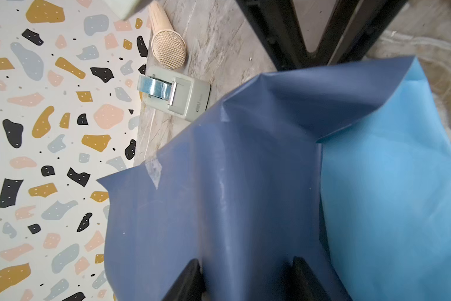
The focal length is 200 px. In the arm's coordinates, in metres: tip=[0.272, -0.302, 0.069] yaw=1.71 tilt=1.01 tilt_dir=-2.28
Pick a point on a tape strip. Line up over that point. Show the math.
Tape strip: pixel (153, 169)
Going straight down, the gripper lands at: (247, 274)
Error right in the image: about -0.082 m
Error up in the image: about 0.056 m
Image right, in the arm's axes = (cos(yaw), sin(yaw)) = (cos(1.71), sin(1.71)) = (-0.139, 0.990)
Image up, in the arm's axes = (-sin(yaw), cos(yaw)) = (-0.990, -0.139)
Move = error right * image right + error up * image up = -0.082 * (-0.139, 0.990) + 0.056 * (-0.990, -0.139) = (-0.044, -0.089) m
New position = tip + move = (0.272, -0.302) + (-0.044, -0.089) = (0.228, -0.391) m
Distance to move = sqrt((-0.044)^2 + (-0.089)^2) = 0.099 m
Already lined up (within 0.02 m)? 0.099 >= 0.02, so no
